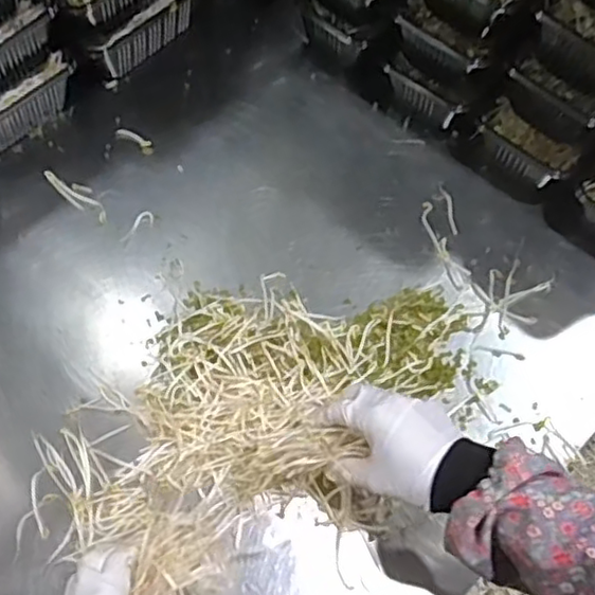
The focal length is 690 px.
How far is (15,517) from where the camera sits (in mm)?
578

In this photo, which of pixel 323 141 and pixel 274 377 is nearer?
pixel 274 377

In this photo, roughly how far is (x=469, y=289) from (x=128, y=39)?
0.47 m

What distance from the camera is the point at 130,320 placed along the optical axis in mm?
675

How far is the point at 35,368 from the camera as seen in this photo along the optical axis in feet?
2.12

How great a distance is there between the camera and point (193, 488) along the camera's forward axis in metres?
0.59

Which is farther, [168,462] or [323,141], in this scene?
[323,141]

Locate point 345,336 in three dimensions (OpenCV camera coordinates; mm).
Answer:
(45, 43, 676)

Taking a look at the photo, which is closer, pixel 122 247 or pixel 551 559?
pixel 551 559

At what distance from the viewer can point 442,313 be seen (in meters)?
0.70

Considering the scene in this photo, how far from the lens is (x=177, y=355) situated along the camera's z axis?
0.65 m

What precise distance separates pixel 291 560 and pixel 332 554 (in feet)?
0.12

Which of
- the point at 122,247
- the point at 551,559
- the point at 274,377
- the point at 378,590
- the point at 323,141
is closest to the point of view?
the point at 551,559

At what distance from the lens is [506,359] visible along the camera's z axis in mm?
679

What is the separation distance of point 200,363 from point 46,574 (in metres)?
0.23

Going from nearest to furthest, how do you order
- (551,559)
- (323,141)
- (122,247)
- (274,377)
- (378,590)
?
(551,559)
(378,590)
(274,377)
(122,247)
(323,141)

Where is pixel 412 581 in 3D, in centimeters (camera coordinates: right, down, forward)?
(9.9, 25.3, 58.4)

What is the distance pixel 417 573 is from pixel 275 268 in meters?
0.33

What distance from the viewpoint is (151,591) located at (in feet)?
1.57

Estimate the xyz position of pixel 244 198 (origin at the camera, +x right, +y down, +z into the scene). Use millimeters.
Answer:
(-61, -101, 753)

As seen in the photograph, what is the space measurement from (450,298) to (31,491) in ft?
1.46

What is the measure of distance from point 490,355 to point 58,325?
428 millimetres

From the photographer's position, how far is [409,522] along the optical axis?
59.4cm
